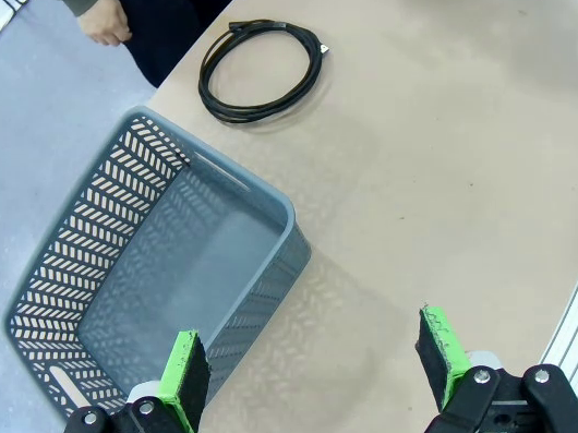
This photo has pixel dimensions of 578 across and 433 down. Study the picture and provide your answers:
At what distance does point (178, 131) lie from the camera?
36.0cm

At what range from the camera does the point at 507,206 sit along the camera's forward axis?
37.9 cm

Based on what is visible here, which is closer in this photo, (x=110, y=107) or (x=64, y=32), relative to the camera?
(x=110, y=107)

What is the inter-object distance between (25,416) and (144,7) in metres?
1.699

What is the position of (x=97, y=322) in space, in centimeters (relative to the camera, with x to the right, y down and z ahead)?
(-25.1, 13.9, 46.4)

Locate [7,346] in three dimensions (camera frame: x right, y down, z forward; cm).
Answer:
(-130.2, 60.0, 142.1)

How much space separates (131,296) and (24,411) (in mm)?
1520

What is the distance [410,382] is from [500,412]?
30.7 cm

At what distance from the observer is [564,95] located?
390 mm

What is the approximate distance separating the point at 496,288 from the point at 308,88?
1.031 ft

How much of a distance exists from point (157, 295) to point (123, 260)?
0.071 metres

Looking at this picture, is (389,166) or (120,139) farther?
(389,166)

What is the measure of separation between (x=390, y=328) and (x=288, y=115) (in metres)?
0.276

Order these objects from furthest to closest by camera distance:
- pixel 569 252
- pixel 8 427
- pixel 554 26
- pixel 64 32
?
pixel 64 32 → pixel 8 427 → pixel 554 26 → pixel 569 252

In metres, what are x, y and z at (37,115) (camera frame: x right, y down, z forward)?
(-1.322, -0.519, 1.730)

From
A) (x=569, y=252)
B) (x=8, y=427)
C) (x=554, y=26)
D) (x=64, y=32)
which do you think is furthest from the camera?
(x=64, y=32)

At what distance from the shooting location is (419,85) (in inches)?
17.37

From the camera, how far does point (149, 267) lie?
0.464 metres

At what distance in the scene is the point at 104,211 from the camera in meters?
0.420

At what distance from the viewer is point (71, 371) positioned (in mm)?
389

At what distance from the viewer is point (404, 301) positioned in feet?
1.256

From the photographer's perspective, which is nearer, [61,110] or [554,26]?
[554,26]

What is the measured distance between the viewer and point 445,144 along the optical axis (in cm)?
41.4
